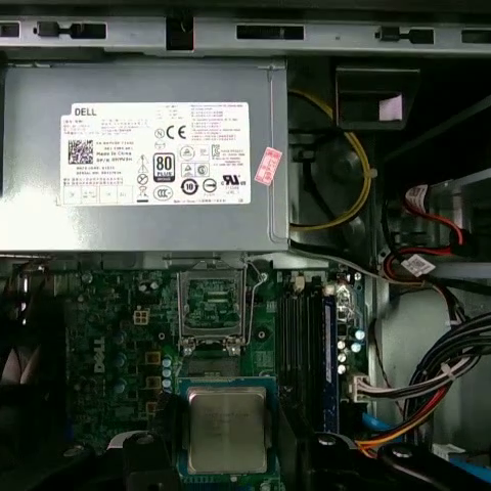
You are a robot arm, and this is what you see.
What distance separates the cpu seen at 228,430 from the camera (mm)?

149 mm

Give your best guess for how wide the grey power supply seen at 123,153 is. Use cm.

7.9 cm

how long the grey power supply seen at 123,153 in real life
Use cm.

11.5 cm

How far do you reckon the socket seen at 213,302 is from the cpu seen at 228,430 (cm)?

15.9 cm

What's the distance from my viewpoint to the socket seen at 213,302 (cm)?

30.6 cm

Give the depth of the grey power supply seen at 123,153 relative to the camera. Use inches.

6.5 in

